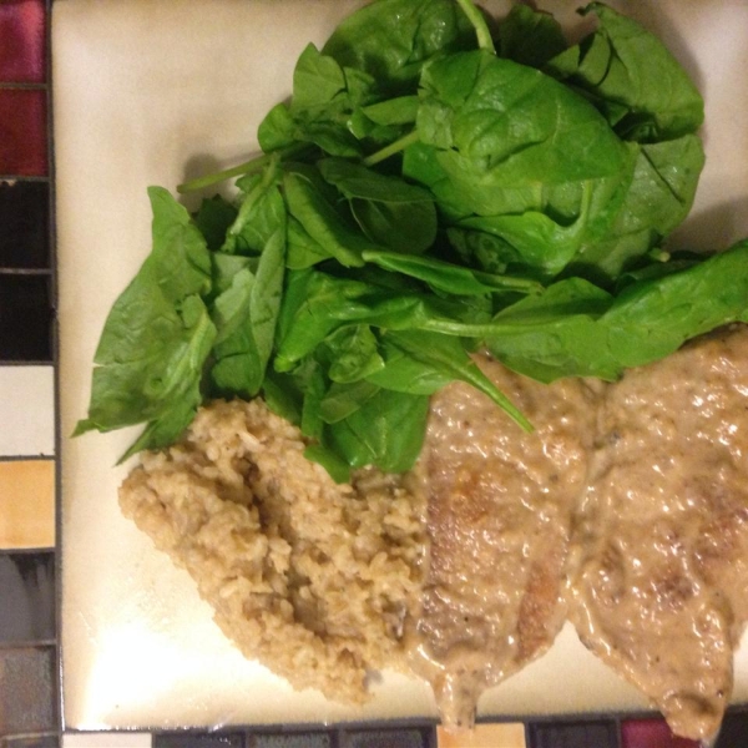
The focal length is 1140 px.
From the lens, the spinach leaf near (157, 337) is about 380 millimetres away.
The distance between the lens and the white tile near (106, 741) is 416 millimetres.
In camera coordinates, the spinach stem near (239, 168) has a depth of 385 millimetres.
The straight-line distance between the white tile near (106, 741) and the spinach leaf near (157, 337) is 153 millimetres.
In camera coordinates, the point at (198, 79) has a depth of 403 millimetres.
